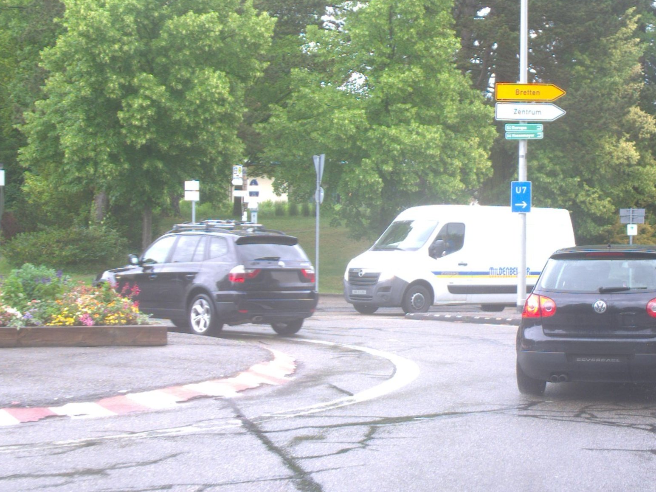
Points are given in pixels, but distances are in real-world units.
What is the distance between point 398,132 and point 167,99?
23.5 ft

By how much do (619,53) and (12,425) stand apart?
3678cm

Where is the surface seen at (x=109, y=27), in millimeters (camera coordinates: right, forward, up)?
(-5272, 35000, 5233)

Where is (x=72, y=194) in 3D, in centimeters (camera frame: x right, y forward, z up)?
(-833, 4735, 167)

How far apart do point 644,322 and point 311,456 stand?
12.8 ft

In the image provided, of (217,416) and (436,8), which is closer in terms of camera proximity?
(217,416)

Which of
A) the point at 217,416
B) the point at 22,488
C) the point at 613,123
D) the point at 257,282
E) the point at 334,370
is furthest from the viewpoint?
the point at 613,123

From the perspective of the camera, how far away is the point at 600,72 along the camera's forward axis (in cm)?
4609

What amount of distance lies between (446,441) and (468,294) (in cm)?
2019

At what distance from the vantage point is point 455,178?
40367 millimetres

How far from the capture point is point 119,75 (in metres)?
35.6

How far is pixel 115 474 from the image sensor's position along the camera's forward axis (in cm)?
921

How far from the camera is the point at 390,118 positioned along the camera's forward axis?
4189cm

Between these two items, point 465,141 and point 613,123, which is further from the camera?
point 613,123

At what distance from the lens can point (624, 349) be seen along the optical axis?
42.0ft

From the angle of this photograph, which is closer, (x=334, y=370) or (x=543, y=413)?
(x=543, y=413)

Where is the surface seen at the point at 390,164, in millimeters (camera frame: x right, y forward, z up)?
(1694, 39498, 2199)

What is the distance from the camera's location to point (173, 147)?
36.6 m

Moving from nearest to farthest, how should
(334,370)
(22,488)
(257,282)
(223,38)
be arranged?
(22,488) < (334,370) < (257,282) < (223,38)

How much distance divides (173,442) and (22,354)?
19.3 ft

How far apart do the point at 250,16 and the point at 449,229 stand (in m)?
10.2

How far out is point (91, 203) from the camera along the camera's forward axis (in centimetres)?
4756

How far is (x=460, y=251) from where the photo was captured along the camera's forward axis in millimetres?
31081
